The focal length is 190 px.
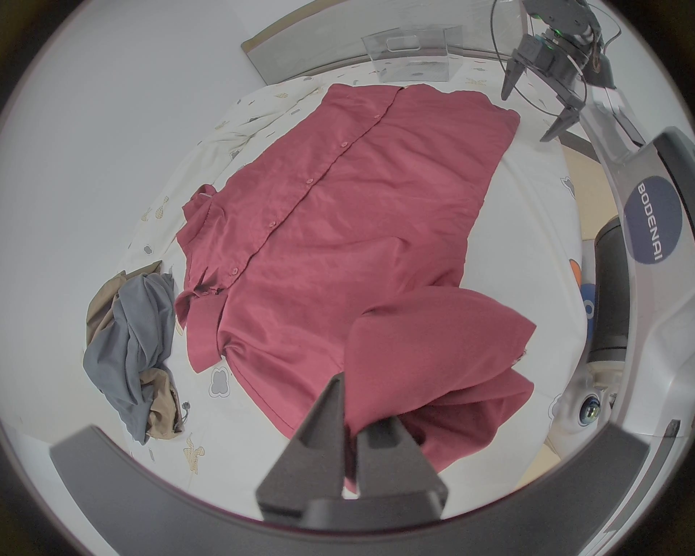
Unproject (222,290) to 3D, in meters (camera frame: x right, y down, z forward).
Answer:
(-0.187, 0.017, 0.249)

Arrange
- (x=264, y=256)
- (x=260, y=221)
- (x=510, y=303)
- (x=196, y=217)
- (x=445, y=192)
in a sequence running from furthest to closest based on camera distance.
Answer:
(x=196, y=217) > (x=260, y=221) > (x=264, y=256) > (x=445, y=192) > (x=510, y=303)

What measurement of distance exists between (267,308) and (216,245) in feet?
0.725

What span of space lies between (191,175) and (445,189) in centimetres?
71.8

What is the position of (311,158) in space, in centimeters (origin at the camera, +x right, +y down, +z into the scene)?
(-6.6, -22.3, 30.7)

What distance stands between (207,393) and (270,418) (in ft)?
0.457

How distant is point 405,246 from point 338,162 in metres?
0.195

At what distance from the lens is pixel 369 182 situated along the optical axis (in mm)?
235

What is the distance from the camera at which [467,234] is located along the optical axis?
0.553 feet

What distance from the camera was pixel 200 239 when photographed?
0.347 m

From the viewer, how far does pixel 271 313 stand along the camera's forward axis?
195mm

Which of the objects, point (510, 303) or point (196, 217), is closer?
point (510, 303)

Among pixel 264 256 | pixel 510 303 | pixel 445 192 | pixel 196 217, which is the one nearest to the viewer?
pixel 510 303

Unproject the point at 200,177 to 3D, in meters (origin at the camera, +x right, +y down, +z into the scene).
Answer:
(-0.480, -0.331, 0.466)

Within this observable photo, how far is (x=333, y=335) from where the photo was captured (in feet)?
0.548

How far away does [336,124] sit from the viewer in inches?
12.87

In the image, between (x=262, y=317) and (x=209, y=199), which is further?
(x=209, y=199)

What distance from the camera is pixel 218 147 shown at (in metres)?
0.461

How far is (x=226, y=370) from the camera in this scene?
0.212 m

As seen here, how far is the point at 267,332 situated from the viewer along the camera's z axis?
0.604 feet

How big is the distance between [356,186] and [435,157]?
0.117m

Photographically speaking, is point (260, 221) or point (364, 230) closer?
point (364, 230)

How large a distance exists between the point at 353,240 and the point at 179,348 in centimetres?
37.0
